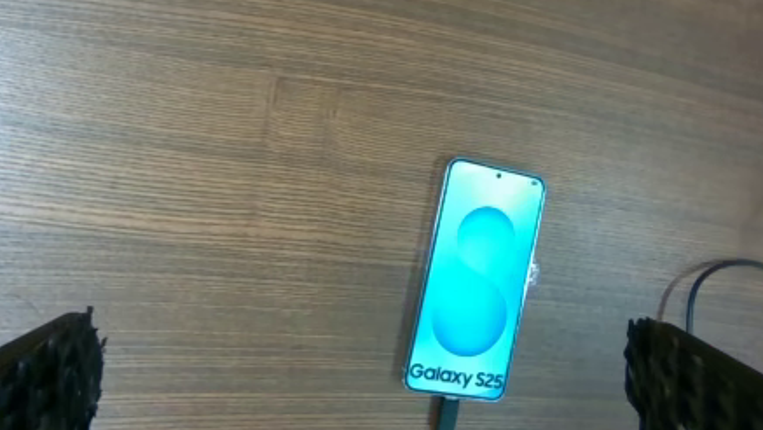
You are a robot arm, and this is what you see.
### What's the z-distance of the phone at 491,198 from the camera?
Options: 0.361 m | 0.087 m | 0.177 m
0.361 m

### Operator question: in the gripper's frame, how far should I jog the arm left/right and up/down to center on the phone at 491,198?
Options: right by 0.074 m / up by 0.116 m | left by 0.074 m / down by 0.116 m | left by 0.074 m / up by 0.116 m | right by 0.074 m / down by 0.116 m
right by 0.074 m / down by 0.116 m

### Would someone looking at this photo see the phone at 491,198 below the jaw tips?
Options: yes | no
no

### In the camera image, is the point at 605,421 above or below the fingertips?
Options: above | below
below

